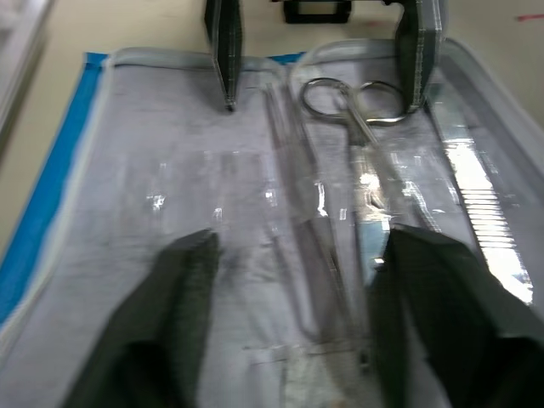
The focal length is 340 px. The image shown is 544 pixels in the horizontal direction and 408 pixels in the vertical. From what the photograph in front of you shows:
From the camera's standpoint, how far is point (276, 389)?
0.080 meters

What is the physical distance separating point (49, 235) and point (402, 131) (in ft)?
0.398

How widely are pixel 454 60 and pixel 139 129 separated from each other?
0.130 m

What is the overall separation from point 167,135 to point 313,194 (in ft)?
0.193

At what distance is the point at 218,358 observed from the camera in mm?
84

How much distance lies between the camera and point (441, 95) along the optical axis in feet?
0.440

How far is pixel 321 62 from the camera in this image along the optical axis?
0.145 meters

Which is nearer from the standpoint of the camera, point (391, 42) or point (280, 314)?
point (280, 314)

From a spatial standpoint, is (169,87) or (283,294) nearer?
(283,294)

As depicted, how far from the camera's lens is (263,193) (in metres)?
0.110

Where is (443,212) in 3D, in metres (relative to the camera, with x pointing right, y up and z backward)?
(0.054, -0.003, -0.105)

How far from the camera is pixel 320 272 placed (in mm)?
95

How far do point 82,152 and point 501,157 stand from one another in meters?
0.143

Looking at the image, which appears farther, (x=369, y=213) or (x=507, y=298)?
(x=369, y=213)

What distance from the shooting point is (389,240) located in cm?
8.3

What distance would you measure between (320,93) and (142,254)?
0.090 metres

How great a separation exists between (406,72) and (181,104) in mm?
89

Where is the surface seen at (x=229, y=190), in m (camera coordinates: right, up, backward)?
(-0.014, 0.004, -0.110)

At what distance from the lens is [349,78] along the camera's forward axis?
0.139 metres

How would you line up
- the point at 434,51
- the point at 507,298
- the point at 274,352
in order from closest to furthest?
the point at 507,298 → the point at 274,352 → the point at 434,51

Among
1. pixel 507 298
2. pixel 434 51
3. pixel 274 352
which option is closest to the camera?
pixel 507 298

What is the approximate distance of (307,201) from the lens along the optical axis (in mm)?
106

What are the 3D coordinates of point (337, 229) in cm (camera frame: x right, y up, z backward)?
(1.9, -0.8, -10.0)
